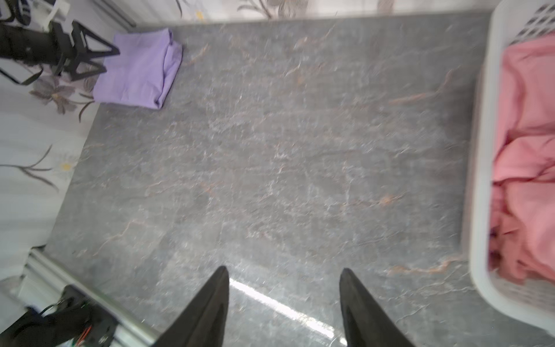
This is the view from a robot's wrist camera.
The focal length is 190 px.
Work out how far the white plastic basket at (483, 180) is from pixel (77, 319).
approximately 30.7 inches
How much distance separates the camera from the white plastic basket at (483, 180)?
approximately 8.1 inches
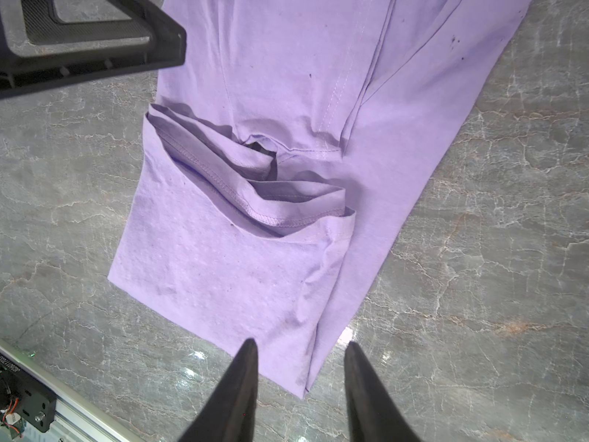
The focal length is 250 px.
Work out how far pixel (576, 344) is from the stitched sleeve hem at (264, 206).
approximately 11.1 inches
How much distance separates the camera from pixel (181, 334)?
approximately 12.5 inches
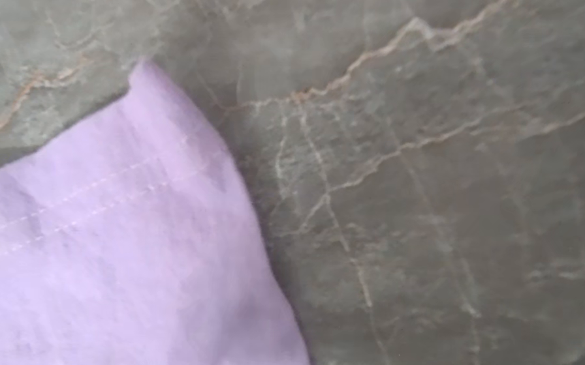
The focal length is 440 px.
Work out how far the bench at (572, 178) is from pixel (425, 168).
approximately 0.9 inches
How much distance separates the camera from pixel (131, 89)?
approximately 4.0 inches
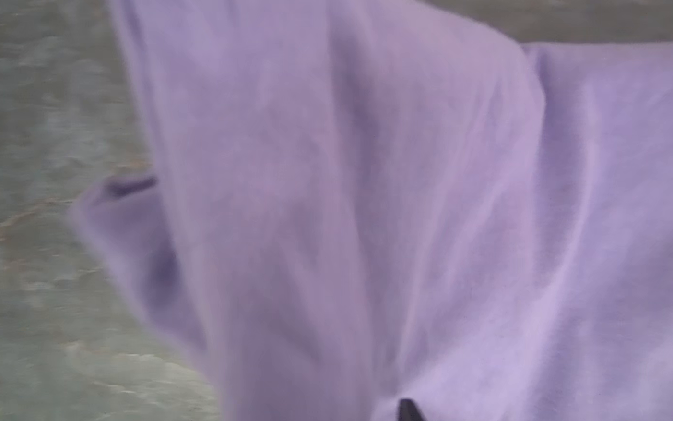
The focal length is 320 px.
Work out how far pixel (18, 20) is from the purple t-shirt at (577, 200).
approximately 10.1 inches
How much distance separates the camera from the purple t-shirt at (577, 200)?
approximately 4.4 inches
